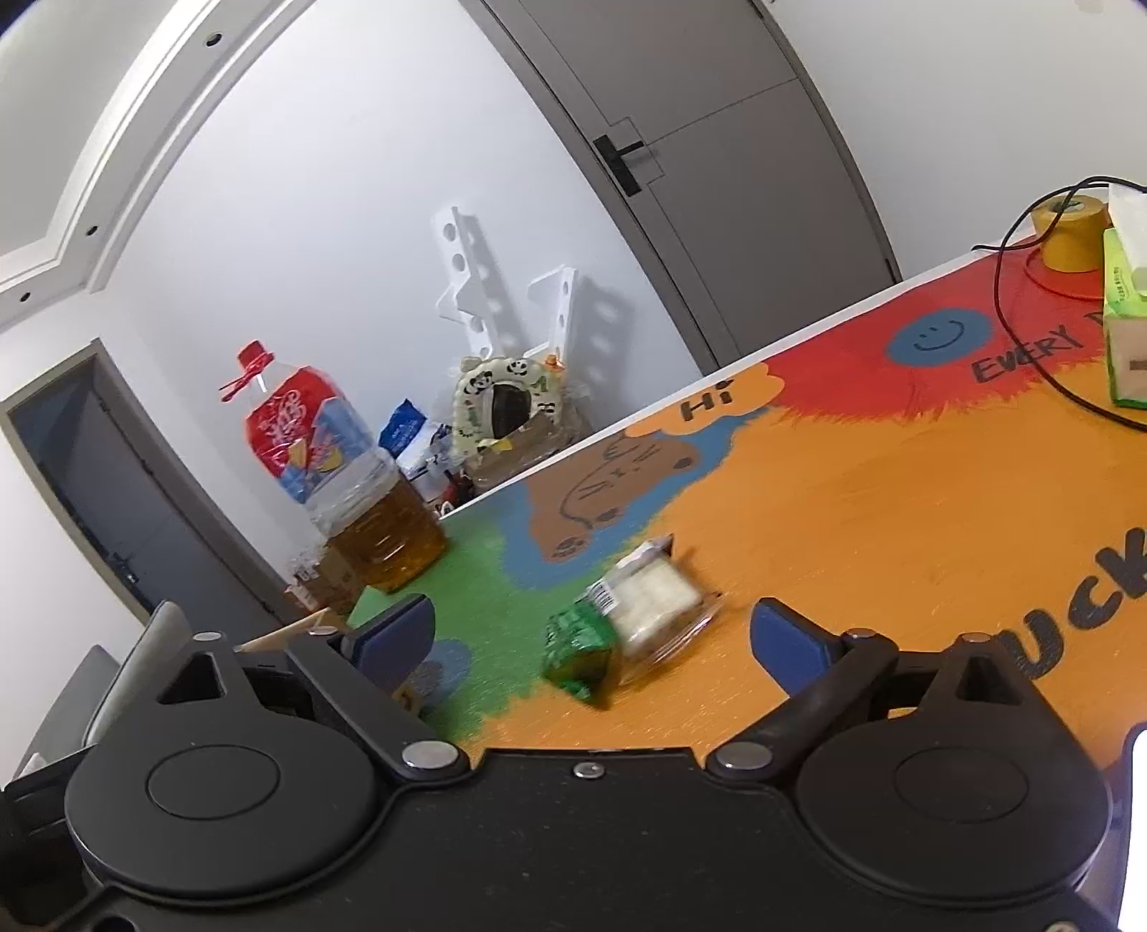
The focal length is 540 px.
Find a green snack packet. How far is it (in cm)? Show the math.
Location: (579, 635)
Endpoints: (555, 684), (598, 612)
Size in the image = sqrt((598 - 555)^2 + (684 - 612)^2) = 84 px
Real size ≈ 4.4 cm
Distance from the camera = focal length * real size / size in the image = 540 * 4.4 / 84 = 28.3 cm
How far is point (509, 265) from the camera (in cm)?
177.2
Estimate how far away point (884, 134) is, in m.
1.12
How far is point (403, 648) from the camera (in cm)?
11.6
